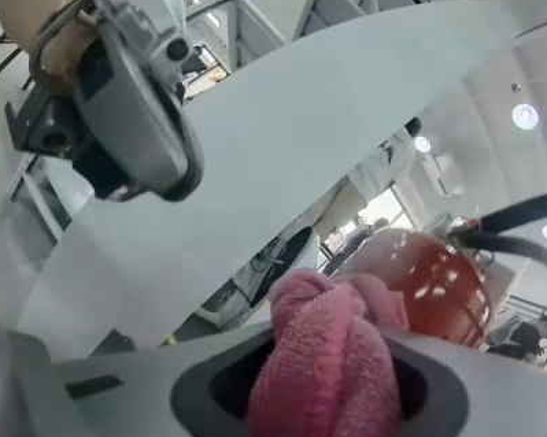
[INFO] far object pixel (306, 170) vs pixel (258, 266): pixel (258, 266)
[INFO] viewer distance to pixel (215, 122): 356 millimetres
[INFO] camera distance difference pixel (506, 197) vs pixel (222, 139): 3092 millimetres
[INFO] pixel (291, 108) depth value: 370 millimetres
[INFO] pixel (261, 148) camera distance: 374 millimetres
